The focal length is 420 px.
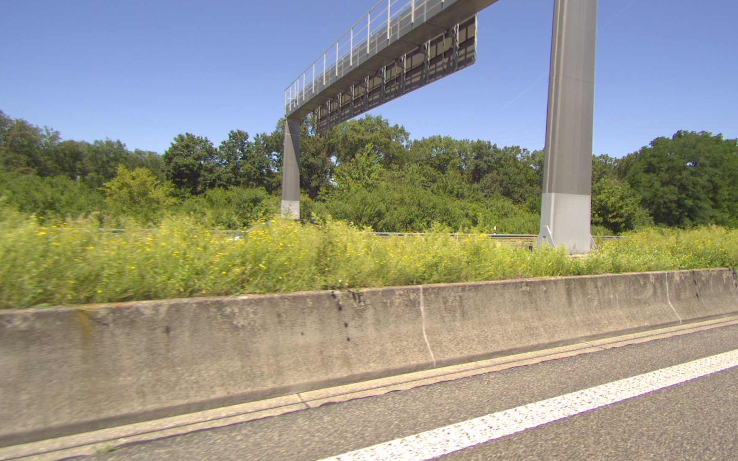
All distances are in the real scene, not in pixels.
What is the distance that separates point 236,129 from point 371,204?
42148 millimetres

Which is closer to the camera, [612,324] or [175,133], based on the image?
[612,324]

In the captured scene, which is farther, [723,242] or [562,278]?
[723,242]

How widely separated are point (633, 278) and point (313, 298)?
213 inches

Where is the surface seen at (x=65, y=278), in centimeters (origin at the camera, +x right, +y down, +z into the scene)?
(-241, 37, 335)

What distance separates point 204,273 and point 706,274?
8.76m

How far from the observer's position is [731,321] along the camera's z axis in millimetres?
6666

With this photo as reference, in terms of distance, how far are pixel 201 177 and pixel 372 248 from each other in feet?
195

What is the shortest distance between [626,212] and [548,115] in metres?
45.0

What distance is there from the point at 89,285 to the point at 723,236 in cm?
1140

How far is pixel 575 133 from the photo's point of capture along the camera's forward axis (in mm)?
8018

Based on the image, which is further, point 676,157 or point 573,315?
point 676,157

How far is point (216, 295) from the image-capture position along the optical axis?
144 inches

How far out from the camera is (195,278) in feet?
13.0

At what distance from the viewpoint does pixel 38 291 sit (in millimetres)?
3366

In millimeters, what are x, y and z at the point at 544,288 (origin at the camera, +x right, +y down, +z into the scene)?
(2368, 746, 5582)

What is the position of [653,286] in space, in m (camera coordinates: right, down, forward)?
(4.71, 0.89, 6.81)

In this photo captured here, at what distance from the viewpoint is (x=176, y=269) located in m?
3.95

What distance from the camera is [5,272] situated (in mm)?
3377

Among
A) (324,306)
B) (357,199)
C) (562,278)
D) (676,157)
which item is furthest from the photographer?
(676,157)

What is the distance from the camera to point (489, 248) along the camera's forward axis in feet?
21.4

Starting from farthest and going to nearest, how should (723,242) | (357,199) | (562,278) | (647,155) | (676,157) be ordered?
(647,155)
(676,157)
(357,199)
(723,242)
(562,278)

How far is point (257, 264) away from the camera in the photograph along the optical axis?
427 centimetres
